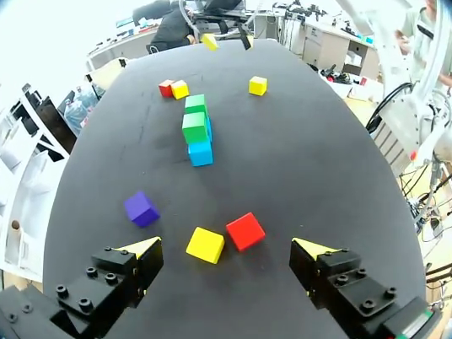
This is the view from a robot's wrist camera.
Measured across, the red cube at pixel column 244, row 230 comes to 3 cm.
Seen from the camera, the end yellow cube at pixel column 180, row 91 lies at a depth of 35 cm.
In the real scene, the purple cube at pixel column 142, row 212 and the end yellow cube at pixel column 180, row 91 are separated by 28 cm, point to point.
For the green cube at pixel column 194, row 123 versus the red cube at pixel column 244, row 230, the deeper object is the green cube.
